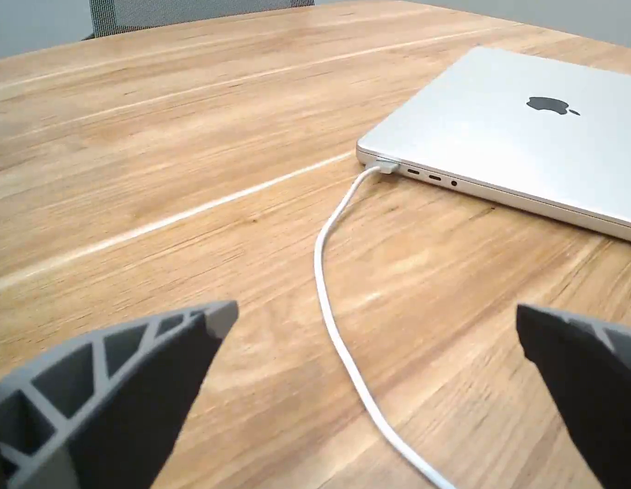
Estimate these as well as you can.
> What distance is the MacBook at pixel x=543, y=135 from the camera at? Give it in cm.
30.5 cm
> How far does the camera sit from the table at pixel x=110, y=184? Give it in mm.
300 mm
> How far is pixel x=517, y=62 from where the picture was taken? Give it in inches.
17.5 in
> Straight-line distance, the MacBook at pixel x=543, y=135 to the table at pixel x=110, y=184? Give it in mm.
306 mm
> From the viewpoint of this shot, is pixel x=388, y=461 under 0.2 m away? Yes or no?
yes
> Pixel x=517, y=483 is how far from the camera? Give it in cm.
14.4 cm
